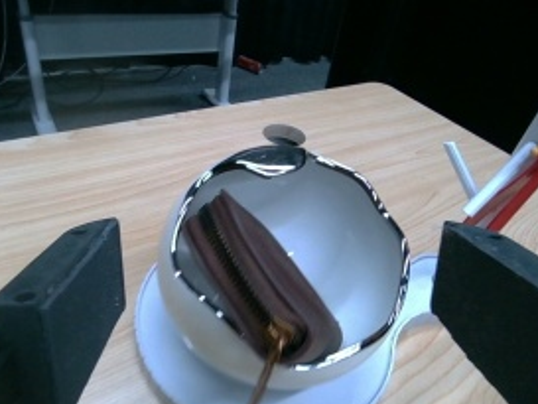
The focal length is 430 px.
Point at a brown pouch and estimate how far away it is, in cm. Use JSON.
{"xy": [272, 304], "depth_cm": 16.0}
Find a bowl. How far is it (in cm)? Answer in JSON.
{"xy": [314, 200], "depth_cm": 26.9}
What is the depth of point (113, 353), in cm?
26.0
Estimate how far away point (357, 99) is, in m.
0.596
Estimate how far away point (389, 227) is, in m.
0.243
